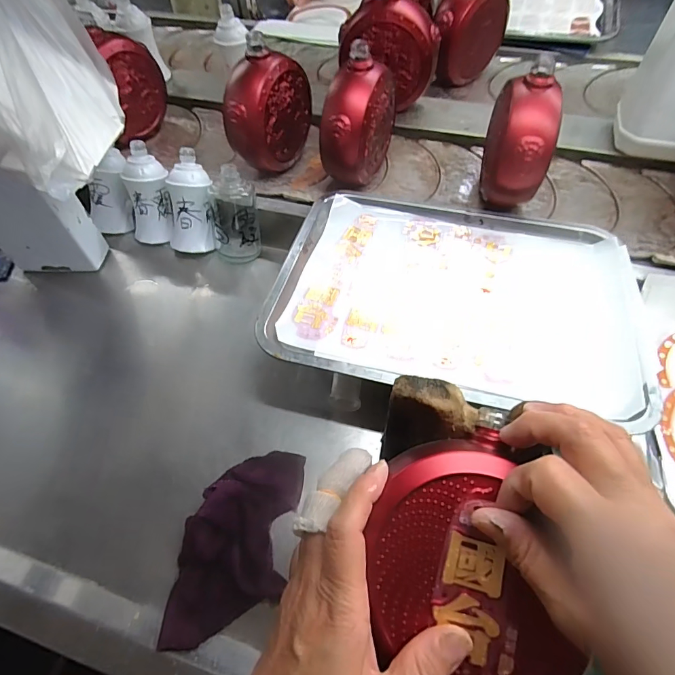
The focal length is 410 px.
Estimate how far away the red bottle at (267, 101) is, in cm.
54.4
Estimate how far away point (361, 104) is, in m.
0.48
